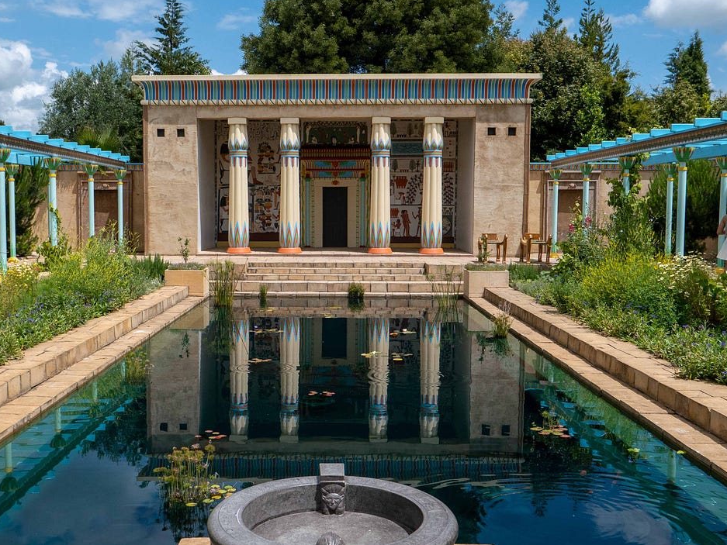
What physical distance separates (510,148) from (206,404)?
13.8 metres

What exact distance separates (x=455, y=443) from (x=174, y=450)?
1.82m

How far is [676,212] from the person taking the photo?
18006 mm

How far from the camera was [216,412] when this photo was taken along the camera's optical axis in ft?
20.4

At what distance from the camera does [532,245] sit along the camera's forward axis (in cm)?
2000

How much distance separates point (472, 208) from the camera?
19.1 metres

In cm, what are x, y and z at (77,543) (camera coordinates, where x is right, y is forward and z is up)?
(-133, 379, -126)

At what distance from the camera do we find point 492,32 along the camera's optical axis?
102 feet

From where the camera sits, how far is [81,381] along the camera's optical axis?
6.97 meters

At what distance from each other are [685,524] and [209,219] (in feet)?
58.9

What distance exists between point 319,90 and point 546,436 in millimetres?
14055

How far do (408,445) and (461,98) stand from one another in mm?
14492

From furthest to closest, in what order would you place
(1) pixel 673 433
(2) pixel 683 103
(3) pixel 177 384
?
(2) pixel 683 103 → (3) pixel 177 384 → (1) pixel 673 433

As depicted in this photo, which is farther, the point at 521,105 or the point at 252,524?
the point at 521,105

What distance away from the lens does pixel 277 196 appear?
71.1ft

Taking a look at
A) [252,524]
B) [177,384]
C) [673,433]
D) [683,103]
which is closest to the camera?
[252,524]

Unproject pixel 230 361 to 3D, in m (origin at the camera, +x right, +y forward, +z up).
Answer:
(-1.33, 8.29, -0.89)

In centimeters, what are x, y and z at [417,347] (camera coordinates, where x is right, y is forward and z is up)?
(60, 933, -83)

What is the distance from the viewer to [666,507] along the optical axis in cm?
445

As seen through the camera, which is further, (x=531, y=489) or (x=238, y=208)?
(x=238, y=208)

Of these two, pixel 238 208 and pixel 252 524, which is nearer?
pixel 252 524

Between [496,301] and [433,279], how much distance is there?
8.45 feet

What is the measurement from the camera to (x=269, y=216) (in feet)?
71.2
